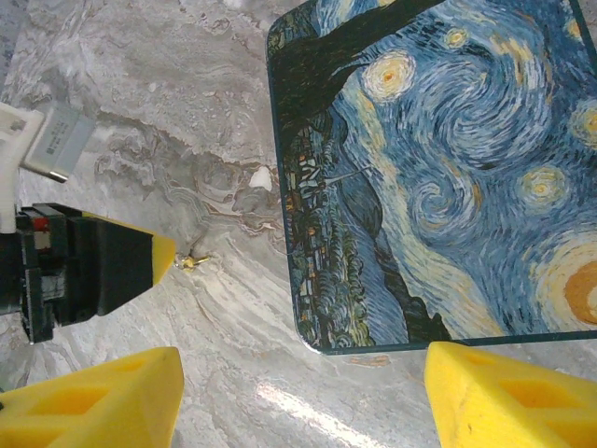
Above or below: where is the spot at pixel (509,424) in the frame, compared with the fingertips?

below

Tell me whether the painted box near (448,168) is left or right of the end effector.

right

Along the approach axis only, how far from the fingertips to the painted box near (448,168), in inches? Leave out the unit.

2.6

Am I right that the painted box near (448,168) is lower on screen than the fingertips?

no

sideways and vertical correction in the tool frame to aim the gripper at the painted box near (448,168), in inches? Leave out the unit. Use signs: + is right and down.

[2.2, -1.3]

